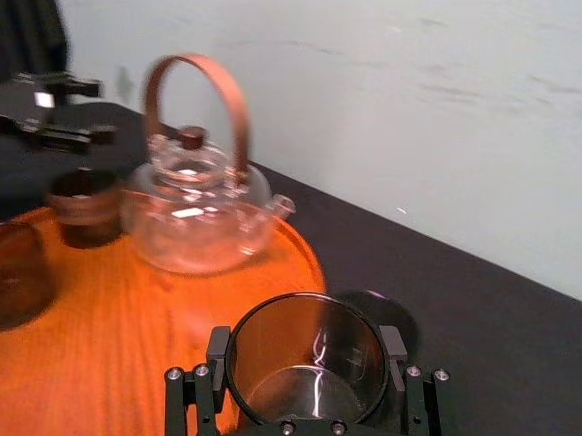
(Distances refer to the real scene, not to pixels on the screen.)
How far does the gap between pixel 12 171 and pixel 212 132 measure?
0.298 meters

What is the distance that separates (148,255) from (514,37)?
37.9 cm

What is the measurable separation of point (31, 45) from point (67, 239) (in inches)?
30.49

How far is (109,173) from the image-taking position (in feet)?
1.365

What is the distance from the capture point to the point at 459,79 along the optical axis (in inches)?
15.17

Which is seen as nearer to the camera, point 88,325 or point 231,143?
point 88,325

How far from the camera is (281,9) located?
1.639 ft

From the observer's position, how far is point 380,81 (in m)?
0.442

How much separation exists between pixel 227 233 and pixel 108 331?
122mm

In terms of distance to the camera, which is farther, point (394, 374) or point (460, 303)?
point (460, 303)

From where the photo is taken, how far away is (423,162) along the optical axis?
0.440m

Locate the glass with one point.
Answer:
(308, 365)

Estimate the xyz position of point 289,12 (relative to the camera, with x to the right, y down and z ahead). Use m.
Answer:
(-0.002, -0.258, 0.492)

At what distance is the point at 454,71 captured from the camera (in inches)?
15.18

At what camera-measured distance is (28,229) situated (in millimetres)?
320

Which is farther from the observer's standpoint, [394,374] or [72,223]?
[72,223]

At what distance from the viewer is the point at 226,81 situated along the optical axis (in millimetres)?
309

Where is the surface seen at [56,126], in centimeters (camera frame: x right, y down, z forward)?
(-21.8, -8.5, 36.3)
